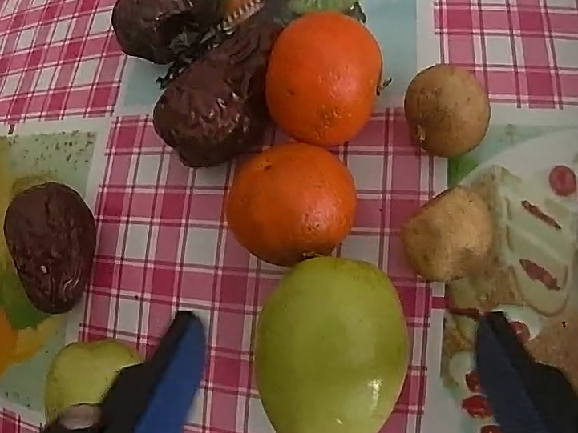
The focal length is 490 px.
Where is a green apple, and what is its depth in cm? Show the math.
Location: (331, 342)
Endpoints: (253, 354), (408, 354)
Apparent size = 408 - 253 = 155 px
True size ≈ 3.6 cm
Depth = focal length * true size / apparent size = 490 * 3.6 / 155 = 11.4 cm
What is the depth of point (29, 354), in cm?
15.6
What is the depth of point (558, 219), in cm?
13.6
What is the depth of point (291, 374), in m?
0.105
